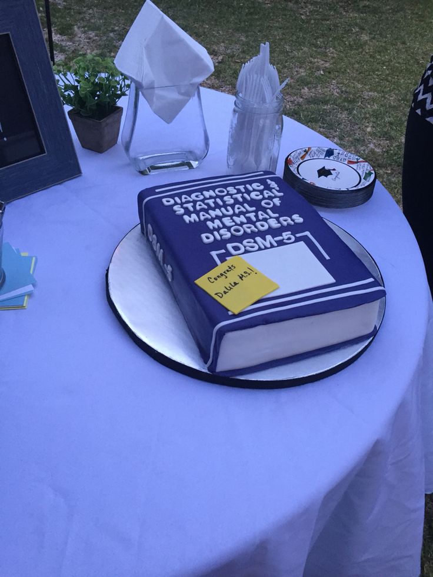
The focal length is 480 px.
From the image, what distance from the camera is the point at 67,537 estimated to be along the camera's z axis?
1.37ft

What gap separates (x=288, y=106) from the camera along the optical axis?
2.86 metres

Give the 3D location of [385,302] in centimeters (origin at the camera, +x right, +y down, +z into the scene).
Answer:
(23, 2, 65)

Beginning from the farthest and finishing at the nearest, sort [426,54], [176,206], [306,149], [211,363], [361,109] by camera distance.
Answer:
1. [426,54]
2. [361,109]
3. [306,149]
4. [176,206]
5. [211,363]

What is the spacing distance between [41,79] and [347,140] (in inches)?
83.8

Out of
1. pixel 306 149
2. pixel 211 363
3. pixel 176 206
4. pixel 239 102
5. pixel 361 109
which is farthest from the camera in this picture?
pixel 361 109

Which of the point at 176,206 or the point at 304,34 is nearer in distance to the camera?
the point at 176,206

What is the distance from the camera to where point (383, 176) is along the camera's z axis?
2.32 metres

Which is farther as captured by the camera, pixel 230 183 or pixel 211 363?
pixel 230 183

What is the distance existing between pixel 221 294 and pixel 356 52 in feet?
12.7

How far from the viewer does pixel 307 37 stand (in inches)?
153

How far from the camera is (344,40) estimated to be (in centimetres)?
393

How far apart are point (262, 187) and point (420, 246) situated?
685 mm

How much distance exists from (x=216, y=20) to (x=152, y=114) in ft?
11.5

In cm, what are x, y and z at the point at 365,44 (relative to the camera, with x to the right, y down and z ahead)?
(121, -198, 387)

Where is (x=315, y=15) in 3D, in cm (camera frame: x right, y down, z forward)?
(90, -248, 433)

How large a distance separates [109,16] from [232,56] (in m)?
1.18

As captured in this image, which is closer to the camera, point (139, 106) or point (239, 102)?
point (239, 102)

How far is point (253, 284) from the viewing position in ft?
1.72

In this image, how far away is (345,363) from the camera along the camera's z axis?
55cm

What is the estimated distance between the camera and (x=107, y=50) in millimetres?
3334

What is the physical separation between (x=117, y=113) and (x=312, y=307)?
60cm

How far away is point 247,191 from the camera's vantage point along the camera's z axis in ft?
2.26
